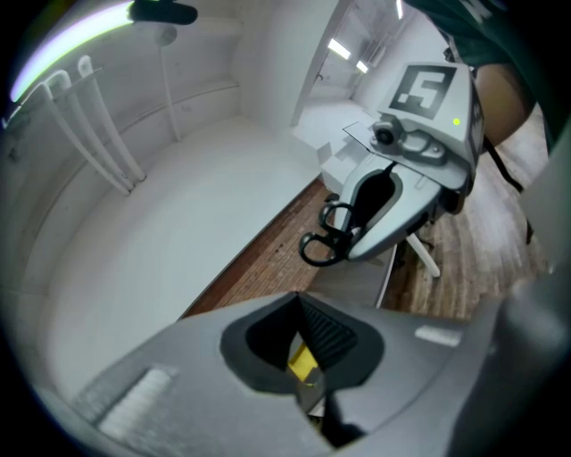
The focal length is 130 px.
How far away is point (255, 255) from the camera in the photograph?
125.9 centimetres

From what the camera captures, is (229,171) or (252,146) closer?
(229,171)

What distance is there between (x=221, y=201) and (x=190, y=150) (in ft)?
3.050

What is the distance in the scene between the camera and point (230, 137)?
1583 millimetres

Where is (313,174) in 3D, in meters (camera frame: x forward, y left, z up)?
(1.687, -0.312, 0.684)

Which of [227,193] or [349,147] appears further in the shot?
[349,147]

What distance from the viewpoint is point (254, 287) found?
1146mm

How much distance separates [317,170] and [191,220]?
5.284 ft

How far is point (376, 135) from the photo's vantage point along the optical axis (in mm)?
101

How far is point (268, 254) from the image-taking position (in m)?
1.298

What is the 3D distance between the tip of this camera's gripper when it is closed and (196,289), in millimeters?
1179

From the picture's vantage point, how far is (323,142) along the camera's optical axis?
1.679m

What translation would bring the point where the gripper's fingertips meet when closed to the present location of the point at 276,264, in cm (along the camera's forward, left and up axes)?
(117.1, 14.1, -32.0)

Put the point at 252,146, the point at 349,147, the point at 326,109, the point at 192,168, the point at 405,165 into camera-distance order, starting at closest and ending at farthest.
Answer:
the point at 405,165 → the point at 192,168 → the point at 252,146 → the point at 349,147 → the point at 326,109

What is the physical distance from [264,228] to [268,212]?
0.610ft

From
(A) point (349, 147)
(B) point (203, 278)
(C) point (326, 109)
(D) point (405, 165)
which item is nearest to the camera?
(D) point (405, 165)

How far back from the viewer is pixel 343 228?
0.120m

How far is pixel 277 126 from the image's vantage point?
1.718 meters

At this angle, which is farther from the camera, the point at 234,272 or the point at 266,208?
the point at 266,208

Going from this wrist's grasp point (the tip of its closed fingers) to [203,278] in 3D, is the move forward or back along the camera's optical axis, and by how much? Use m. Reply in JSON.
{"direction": "forward", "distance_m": 0.834}

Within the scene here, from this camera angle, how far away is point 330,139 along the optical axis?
2.194 metres

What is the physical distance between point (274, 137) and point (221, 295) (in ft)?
6.907

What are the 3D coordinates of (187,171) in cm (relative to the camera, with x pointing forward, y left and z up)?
(123.2, 113.7, 61.1)

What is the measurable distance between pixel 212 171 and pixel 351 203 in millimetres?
1597

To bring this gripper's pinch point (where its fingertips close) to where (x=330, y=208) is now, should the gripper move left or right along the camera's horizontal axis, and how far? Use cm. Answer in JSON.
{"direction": "right", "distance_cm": 2.5}

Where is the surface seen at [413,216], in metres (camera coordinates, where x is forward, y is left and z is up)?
(0.080, -0.093, 0.008)

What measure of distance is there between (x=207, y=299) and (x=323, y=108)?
176.48 inches
